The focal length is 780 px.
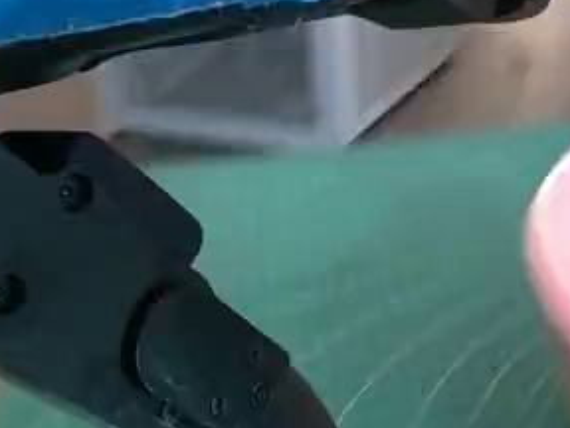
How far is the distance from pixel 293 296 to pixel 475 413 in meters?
0.109

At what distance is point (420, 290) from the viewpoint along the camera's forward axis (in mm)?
383

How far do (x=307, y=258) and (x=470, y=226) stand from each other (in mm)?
90

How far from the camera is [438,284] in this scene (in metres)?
0.384

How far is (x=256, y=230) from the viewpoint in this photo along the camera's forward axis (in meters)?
0.436

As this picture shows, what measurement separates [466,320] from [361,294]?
0.174ft

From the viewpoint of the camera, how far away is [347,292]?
38.7cm

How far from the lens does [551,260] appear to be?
0.264 metres

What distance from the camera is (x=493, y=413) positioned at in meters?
0.317

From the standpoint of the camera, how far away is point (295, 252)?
0.417 m

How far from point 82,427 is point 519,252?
0.220 m

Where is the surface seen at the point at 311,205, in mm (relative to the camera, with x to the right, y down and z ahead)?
(16, -6, 452)

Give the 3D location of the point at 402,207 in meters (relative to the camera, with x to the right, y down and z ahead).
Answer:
(0.067, -0.004, 0.441)

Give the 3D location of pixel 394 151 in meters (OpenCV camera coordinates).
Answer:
(0.070, -0.040, 0.492)

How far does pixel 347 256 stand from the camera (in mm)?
409

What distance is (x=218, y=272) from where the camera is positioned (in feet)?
1.346
